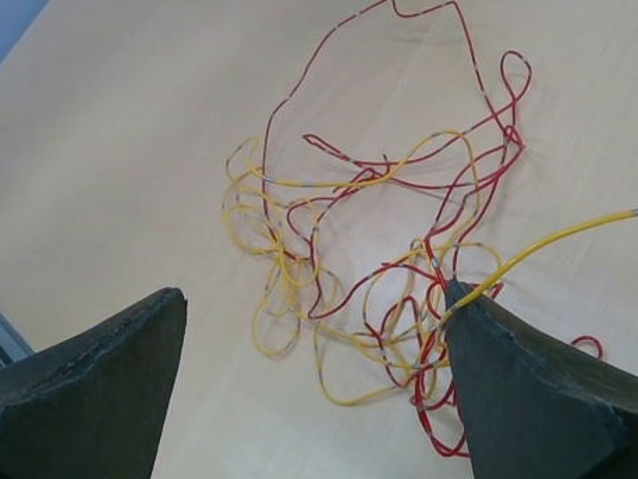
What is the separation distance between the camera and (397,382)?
252mm

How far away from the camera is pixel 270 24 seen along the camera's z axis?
416mm

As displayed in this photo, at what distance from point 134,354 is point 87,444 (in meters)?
0.023

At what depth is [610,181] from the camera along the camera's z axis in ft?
0.801

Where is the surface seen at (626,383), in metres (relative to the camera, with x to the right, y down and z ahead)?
(0.046, 0.021, 0.081)

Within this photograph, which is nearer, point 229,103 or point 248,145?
point 248,145

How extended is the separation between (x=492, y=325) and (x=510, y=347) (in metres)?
0.013

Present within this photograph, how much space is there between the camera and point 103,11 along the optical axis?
1.836 ft

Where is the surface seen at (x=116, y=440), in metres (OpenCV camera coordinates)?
(-0.038, 0.038, 0.104)

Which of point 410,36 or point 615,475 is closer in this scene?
point 615,475

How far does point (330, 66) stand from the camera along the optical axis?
0.365 metres

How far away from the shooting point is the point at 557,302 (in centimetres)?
23.4

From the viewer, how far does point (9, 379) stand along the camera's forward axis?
0.282 feet

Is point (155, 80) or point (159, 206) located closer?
point (159, 206)

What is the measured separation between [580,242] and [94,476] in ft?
0.704

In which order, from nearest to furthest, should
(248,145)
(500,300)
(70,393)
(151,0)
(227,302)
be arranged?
(70,393), (500,300), (227,302), (248,145), (151,0)

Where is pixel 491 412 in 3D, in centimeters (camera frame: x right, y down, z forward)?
(3.4, 3.4, 10.8)

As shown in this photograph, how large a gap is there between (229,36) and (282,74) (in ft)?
0.268

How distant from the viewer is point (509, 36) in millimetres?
305

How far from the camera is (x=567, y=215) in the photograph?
248 mm

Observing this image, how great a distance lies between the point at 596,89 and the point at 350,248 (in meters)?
0.148

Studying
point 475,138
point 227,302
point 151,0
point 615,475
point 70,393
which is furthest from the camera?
point 151,0

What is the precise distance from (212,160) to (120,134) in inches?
4.57
